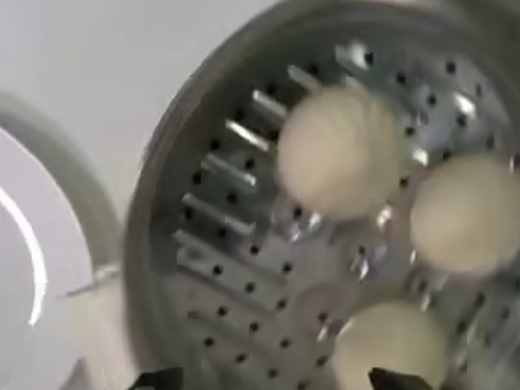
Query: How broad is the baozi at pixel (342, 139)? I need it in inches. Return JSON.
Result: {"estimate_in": 3.0}
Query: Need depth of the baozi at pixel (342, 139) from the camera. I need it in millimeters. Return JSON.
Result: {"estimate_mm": 260}
